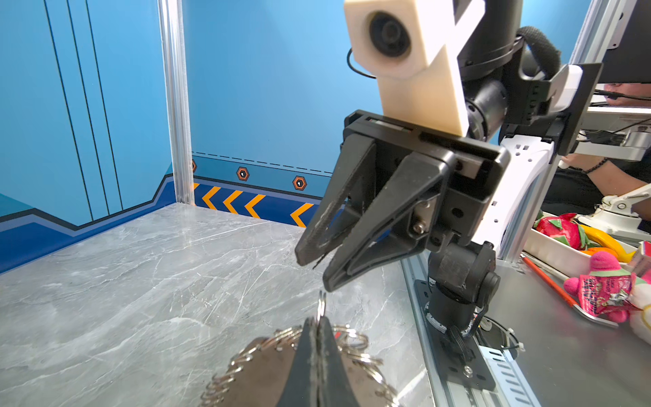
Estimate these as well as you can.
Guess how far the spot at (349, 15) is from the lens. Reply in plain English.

From where the picture was taken, the spot at (349, 15) is about 10.0 centimetres away.

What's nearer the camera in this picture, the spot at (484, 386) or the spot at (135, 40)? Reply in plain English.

In the depth comparison of the spot at (484, 386) and the spot at (135, 40), the closer one is the spot at (484, 386).

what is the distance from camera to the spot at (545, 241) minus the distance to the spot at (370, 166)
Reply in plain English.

Depth-wise, the spot at (545, 241) exceeds the spot at (370, 166) by 46.5 centimetres.

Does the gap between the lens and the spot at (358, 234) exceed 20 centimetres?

no

